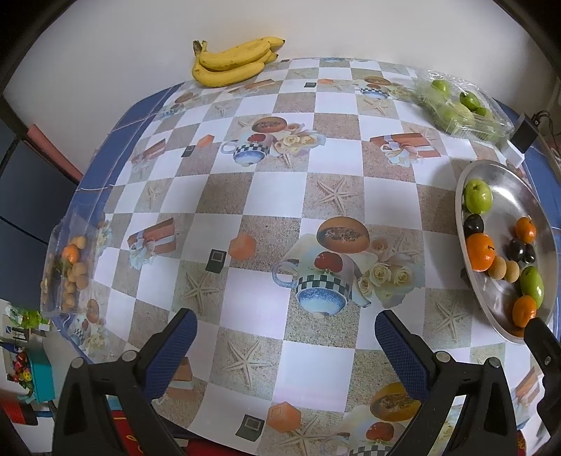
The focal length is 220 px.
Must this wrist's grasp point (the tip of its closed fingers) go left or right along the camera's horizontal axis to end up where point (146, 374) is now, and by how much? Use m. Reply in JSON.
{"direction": "left", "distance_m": 0.050}

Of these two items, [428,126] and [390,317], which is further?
[428,126]

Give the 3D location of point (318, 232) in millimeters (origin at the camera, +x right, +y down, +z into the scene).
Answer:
(34, -14, 215)

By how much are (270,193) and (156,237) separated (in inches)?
6.35

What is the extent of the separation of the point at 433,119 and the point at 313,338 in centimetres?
37.0

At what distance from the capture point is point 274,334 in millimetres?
187

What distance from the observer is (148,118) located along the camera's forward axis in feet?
1.287

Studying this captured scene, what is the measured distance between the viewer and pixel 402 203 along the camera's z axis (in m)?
0.209

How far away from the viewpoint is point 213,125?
30.9 cm

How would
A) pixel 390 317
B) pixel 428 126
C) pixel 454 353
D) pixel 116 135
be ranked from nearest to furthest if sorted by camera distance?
pixel 390 317
pixel 454 353
pixel 428 126
pixel 116 135

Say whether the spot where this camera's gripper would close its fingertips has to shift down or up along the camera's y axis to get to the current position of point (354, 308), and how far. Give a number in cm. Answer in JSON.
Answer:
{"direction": "down", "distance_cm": 2.2}

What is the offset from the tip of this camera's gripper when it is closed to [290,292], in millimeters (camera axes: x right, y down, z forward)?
(6, 8, 67)

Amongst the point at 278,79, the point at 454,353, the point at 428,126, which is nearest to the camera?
the point at 454,353

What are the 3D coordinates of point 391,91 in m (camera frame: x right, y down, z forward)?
(0.190, -0.276, 0.275)

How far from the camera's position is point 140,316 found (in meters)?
0.217

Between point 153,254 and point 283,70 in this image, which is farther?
point 283,70

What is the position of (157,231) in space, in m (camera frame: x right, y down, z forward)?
(-0.169, -0.020, 0.253)

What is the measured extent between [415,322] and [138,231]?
36.0 centimetres

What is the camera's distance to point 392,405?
0.137 meters

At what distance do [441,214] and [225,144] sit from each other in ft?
0.989

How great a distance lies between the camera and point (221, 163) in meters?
0.272

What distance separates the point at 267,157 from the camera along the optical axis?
0.261m

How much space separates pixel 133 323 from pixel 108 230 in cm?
18.2

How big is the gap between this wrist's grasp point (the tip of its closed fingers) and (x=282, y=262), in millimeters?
81

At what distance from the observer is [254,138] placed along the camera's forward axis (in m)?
0.278

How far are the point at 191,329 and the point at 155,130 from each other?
1.473 feet

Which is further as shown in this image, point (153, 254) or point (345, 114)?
point (345, 114)
